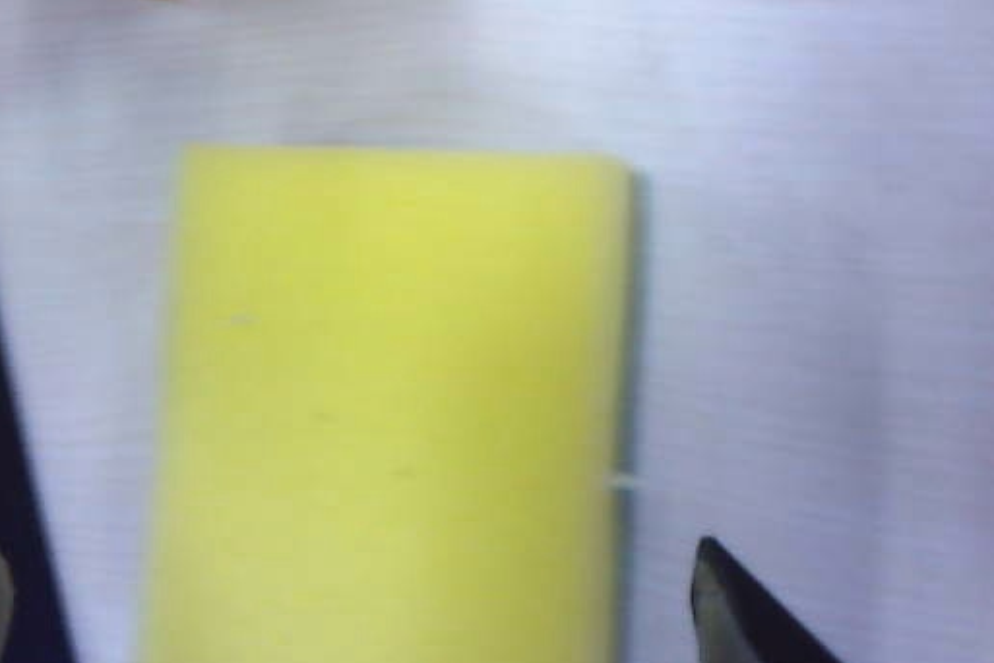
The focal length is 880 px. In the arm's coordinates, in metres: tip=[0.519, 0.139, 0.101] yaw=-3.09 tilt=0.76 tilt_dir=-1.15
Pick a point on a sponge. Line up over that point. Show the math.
Sponge: pixel (388, 415)
Where the gripper would land: (422, 512)
Offset right in the image ≈ -0.004 m
Offset up in the image ≈ 0.013 m
Image right, in the arm's axes = (cos(yaw), sin(yaw)) = (cos(-3.09), sin(-3.09)) = (-0.999, -0.052)
Image up, in the arm's axes = (-sin(yaw), cos(yaw)) = (0.052, -0.999)
Move = offset right × image right + offset up × image up = -0.004 × (-0.999, -0.052) + 0.013 × (0.052, -0.999) = (0.005, -0.013) m
Goal = tip + move = (0.519, 0.139) + (0.005, -0.013) = (0.524, 0.126) m
Length of the move = √(0.005² + (-0.013)²) = 0.014 m
Lined up before the move (within 0.02 m)? 0.014 < 0.02, so yes
